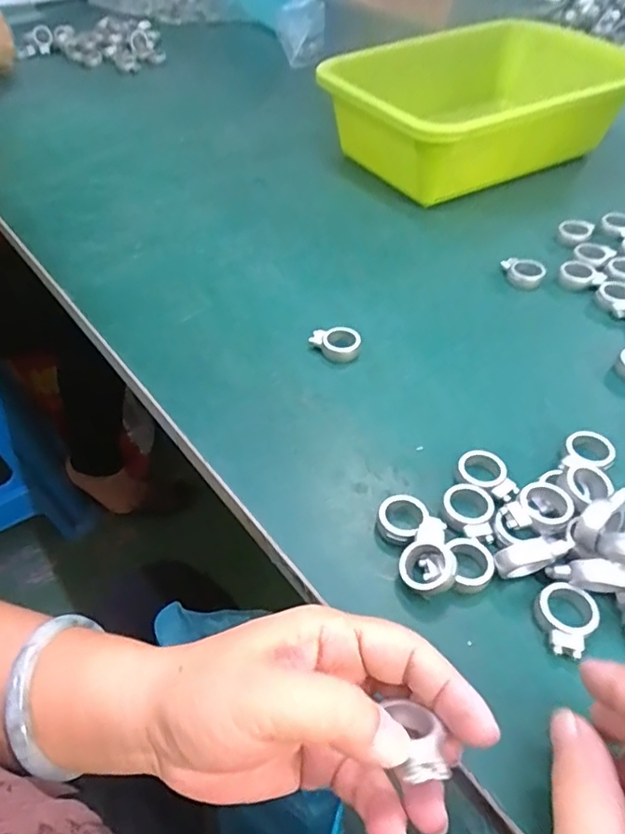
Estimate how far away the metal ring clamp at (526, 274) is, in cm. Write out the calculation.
Endpoints: (501, 270), (546, 270)
Real size ≈ 3.5 cm
Size in the image = 546 - 501 = 45 px
Focal length ≈ 580 px
Distance = focal length · real size / size in the image = 580 · 3.5 / 45 = 45.1 cm
